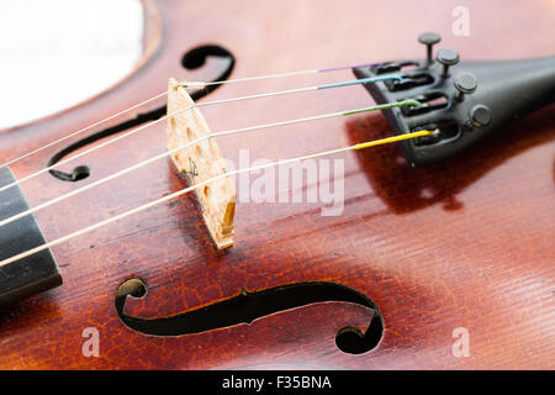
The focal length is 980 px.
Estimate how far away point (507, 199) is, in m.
0.24
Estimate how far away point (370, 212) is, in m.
0.24
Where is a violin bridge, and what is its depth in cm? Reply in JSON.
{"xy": [201, 166], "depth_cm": 22.5}
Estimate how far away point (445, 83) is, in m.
0.24
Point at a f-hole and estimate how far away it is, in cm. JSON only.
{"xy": [255, 310], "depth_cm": 23.0}
